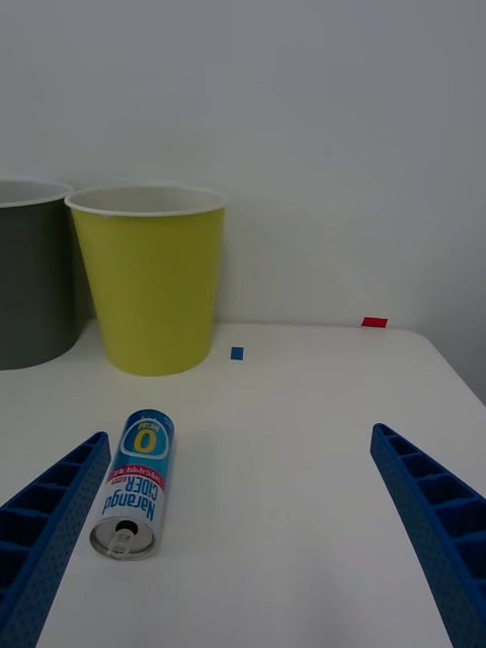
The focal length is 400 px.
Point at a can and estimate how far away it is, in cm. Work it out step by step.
Location: (135, 484)
Edge pixels: (119, 559), (158, 411)
Apparent span = √((158 − 119)² + (559 − 411)²) = 153 px
True span ≈ 13.6 cm
Distance from the camera = focal length × true span ÷ apparent span = 400 × 13.6 ÷ 153 = 35.6 cm
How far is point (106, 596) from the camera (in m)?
0.297
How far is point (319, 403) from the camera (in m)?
0.521
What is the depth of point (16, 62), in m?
0.520
